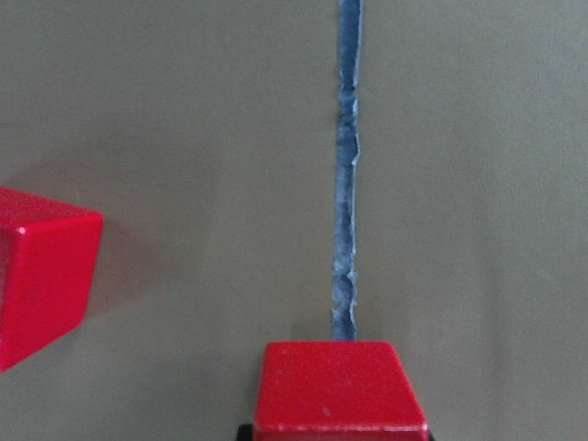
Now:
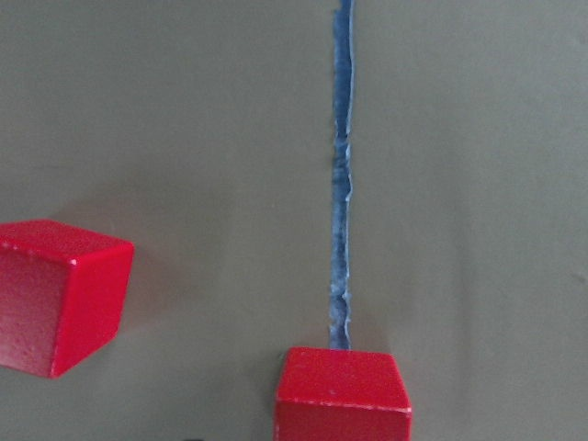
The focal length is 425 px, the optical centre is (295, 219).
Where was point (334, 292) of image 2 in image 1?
[338, 271]
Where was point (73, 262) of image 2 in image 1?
[22, 231]
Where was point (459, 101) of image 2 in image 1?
[485, 49]
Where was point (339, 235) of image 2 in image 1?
[344, 205]
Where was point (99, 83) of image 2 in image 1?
[62, 24]
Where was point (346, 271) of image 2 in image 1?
[352, 247]
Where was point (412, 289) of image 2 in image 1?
[427, 268]
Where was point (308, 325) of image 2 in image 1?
[307, 310]
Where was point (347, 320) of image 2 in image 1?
[353, 303]
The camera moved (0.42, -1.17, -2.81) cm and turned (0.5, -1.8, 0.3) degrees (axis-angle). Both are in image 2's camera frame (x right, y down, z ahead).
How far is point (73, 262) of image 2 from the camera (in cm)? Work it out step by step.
In image 1: (22, 231)
Lens distortion: small
With the camera's turn undone = (22, 231) rotated by (-0.5, 1.8, -0.3) degrees = (40, 236)
Parallax in x = 40 - 73 = -33 px
Pixels from centre = 40 - 295 = -255 px
Depth = (focal length × move right - pixels from centre × move ahead) / parallax = (425 × 0.42 - (-255) × (-2.81)) / (-33) = (178.5 - 716.55) / (-33) = -538.05 / (-33) = 16.3 cm
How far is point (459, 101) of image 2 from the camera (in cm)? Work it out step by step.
In image 1: (485, 49)
Lens distortion: small
With the camera's turn undone = (485, 49) rotated by (-0.5, 1.8, -0.3) degrees = (500, 50)
Parallax in y = 50 - 101 = -51 px
Pixels from centre = 50 - 219 = -169 px
Depth = (focal length × move down - pixels from centre × move ahead) / parallax = (425 × (-1.17) - (-169) × (-2.81)) / (-51) = (-497.25 - 474.89) / (-51) = -972.14 / (-51) = 19.1 cm
